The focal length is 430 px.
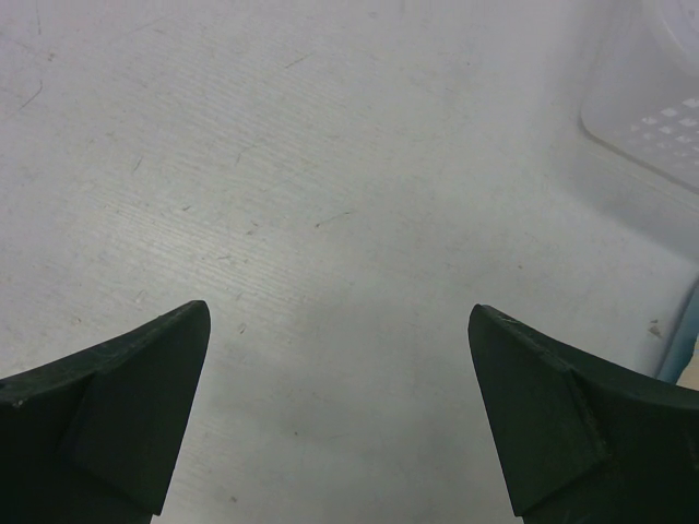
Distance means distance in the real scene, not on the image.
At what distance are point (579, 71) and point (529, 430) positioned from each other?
10.35 inches

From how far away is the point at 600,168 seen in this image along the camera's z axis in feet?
0.871

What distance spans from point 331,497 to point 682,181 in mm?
281

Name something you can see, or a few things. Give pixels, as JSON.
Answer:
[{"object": "white mesh basket", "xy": [655, 99]}]

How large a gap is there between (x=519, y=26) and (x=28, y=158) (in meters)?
0.302

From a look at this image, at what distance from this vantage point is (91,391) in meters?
0.081

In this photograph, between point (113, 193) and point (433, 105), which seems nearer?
point (113, 193)

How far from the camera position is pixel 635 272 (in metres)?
0.254

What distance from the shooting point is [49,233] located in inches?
8.50

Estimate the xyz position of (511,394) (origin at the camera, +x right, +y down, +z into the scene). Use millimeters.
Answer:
(43, 35, 113)

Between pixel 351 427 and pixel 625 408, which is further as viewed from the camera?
pixel 351 427

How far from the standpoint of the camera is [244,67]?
0.248m

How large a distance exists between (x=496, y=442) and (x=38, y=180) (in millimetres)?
244

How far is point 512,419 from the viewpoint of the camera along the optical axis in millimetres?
112

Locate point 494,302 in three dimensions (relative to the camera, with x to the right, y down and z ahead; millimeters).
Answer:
(82, 24, 239)

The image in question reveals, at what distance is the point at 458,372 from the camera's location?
22.9cm

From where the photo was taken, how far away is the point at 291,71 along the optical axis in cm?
25.1

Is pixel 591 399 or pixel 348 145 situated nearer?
pixel 591 399
